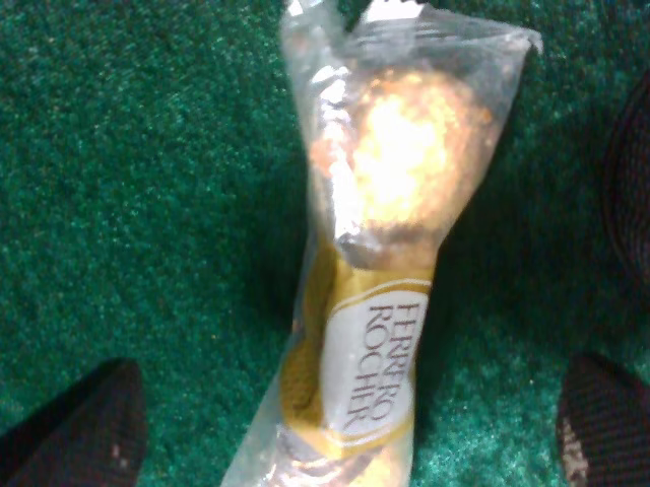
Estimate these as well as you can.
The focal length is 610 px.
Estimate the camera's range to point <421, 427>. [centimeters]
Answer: 17.5 centimeters
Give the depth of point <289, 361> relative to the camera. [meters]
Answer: 0.142 meters
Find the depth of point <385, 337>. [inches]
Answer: 4.8 inches
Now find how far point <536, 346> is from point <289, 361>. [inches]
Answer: 2.7 inches
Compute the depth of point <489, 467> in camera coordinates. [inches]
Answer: 7.0 inches
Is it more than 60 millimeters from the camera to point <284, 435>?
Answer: yes
